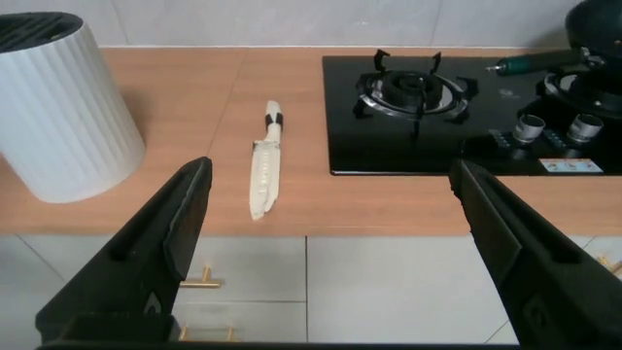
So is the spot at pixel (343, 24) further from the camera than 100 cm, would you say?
nope

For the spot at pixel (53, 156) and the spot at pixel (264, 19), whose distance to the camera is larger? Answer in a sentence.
That would be the spot at pixel (264, 19).

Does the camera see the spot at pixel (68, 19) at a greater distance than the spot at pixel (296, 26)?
nope

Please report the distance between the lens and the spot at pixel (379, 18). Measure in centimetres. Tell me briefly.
Maybe 71.9 cm.

